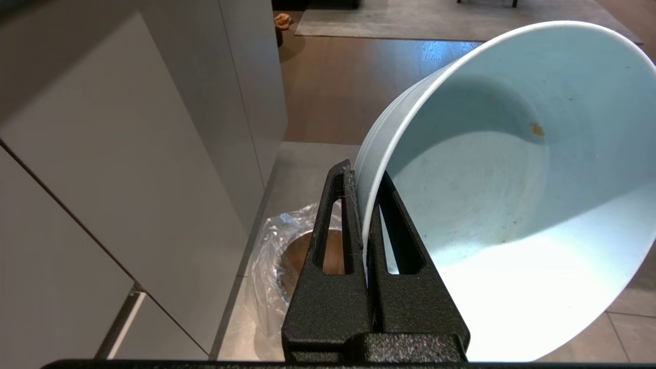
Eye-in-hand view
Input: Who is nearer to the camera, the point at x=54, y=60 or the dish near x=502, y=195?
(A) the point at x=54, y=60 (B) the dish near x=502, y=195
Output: B
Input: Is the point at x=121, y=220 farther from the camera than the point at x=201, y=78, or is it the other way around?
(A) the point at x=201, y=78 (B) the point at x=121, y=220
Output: A
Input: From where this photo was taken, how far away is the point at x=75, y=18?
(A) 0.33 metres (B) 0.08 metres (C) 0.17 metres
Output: A
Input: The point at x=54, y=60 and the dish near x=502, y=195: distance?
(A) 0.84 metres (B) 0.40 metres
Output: B
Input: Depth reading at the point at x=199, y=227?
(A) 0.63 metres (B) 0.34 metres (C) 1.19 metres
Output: A
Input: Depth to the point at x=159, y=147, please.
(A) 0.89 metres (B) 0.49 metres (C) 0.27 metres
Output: B
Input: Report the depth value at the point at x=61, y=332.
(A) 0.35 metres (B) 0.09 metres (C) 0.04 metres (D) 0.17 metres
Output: A
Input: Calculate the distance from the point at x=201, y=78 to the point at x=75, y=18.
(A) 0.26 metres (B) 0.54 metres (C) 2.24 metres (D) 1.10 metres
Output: A
